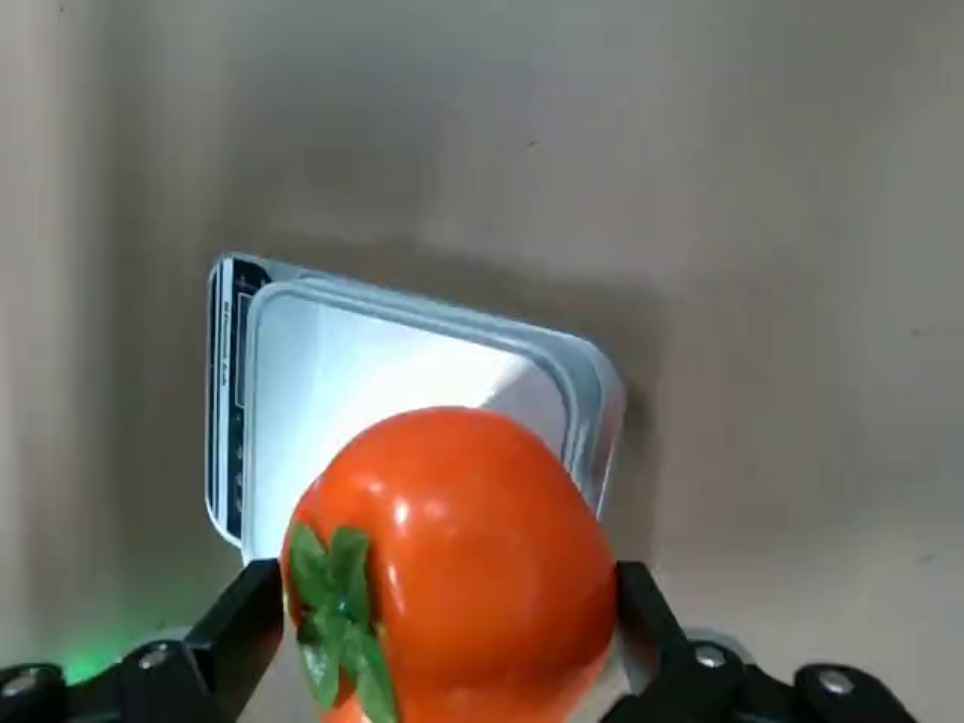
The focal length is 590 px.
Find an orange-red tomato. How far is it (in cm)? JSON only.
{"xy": [493, 568], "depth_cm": 12.1}
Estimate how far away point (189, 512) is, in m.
0.345
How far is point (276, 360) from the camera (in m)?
0.223
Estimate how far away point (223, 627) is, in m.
0.109
